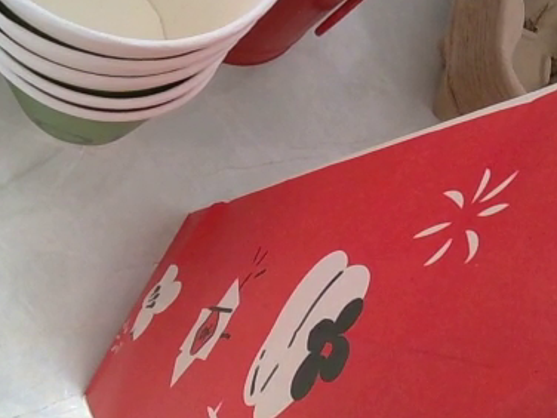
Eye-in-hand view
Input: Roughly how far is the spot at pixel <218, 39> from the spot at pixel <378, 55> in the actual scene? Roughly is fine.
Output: Roughly 0.24 meters
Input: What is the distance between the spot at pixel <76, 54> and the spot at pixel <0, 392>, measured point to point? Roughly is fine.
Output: Roughly 0.19 meters
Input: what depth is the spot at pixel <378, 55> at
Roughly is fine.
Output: Roughly 0.38 meters
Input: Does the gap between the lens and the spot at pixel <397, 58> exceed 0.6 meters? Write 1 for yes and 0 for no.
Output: 0
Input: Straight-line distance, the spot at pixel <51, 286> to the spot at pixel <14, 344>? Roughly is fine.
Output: Roughly 0.03 meters
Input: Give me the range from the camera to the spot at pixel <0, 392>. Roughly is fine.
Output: Roughly 0.27 meters
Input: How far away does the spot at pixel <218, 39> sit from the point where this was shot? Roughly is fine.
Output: Roughly 0.15 meters
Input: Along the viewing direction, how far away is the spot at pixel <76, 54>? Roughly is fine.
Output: Roughly 0.16 meters
